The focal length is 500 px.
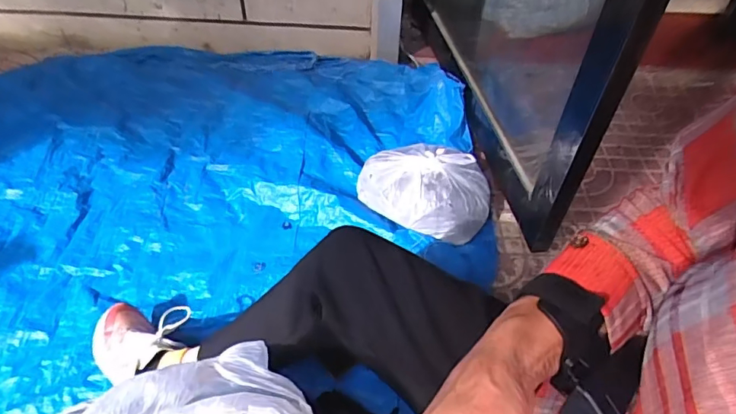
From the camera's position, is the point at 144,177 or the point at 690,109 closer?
the point at 144,177

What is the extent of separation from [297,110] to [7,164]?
2.093 feet

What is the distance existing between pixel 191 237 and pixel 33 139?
0.455 metres

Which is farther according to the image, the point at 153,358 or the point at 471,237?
the point at 471,237

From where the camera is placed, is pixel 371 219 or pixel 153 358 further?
pixel 371 219

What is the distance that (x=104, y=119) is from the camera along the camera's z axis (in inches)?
47.16

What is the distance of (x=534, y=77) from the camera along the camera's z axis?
1.525 meters

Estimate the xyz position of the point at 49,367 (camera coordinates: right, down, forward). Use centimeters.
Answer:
(-52.3, 26.2, 84.4)

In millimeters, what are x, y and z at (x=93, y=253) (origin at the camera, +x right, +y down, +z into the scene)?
(-533, 88, 991)

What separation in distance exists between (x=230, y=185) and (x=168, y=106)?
334 mm

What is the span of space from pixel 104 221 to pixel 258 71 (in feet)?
1.897

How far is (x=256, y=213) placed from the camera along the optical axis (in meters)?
1.076

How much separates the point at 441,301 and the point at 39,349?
2.374 ft

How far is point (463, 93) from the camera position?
3.991 ft

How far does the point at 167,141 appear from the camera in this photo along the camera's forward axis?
119.6 cm

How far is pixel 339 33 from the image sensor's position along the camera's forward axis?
1408 millimetres

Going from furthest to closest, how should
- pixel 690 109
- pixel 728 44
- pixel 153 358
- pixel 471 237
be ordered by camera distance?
pixel 728 44, pixel 690 109, pixel 471 237, pixel 153 358

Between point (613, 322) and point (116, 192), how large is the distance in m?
1.042

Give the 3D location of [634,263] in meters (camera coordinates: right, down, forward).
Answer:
(0.185, 0.039, 0.344)

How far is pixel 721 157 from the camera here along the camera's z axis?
11.84 inches

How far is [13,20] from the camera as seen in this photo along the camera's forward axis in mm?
1324

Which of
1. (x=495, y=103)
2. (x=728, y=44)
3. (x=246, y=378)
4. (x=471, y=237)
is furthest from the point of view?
(x=728, y=44)

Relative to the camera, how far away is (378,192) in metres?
1.047
